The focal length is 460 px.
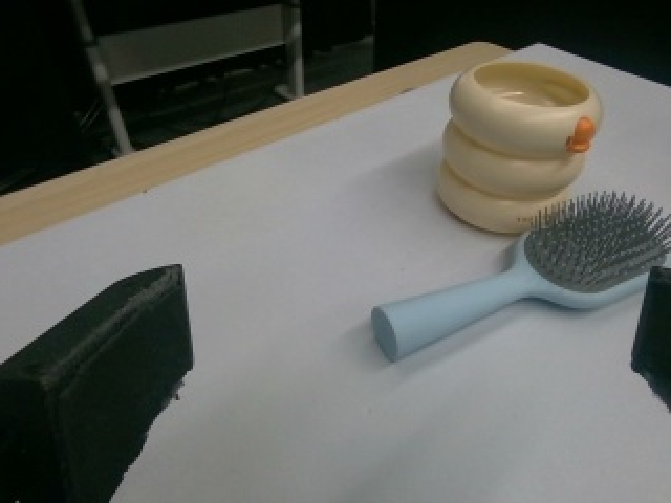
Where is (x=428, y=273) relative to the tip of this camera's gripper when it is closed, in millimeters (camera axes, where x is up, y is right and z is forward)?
(-8, 45, 194)

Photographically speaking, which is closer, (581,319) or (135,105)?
(581,319)

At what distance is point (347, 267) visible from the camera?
31.1 centimetres

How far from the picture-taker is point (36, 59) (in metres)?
1.185

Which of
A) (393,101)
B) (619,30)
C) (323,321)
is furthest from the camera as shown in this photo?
(619,30)

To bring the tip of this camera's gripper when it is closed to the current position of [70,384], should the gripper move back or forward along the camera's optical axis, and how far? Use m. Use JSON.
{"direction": "back", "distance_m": 0.054}

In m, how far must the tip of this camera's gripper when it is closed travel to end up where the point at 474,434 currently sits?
0.148

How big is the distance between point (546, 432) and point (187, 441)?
17.7 centimetres

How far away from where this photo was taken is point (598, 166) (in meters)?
0.410

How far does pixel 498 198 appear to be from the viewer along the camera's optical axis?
31.2 cm

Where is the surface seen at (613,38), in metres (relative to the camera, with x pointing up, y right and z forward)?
(0.345, 0.450, 0.698)

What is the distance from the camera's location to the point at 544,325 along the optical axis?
273 mm

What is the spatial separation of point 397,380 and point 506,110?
0.578 feet

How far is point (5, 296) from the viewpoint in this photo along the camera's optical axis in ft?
0.952

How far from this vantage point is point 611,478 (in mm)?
206

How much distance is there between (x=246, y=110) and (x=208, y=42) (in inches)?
12.20

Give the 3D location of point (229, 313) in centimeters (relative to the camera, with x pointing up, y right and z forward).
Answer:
(-3.7, -6.3, 28.1)

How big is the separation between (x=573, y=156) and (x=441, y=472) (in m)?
0.214

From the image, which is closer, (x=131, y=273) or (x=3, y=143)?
(x=131, y=273)

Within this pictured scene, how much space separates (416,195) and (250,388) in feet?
0.676

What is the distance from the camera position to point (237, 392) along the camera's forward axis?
0.793 feet

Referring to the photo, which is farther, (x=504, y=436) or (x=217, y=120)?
(x=217, y=120)

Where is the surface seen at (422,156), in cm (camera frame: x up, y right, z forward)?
(8.8, 8.1, 41.7)

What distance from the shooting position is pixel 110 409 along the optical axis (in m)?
0.066

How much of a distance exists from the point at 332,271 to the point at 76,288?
6.28 inches

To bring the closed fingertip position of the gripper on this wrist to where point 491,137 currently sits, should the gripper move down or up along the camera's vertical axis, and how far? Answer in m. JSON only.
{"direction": "up", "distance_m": 0.081}

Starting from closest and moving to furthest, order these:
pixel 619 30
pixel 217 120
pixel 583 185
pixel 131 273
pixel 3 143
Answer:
pixel 131 273 < pixel 583 185 < pixel 619 30 < pixel 3 143 < pixel 217 120
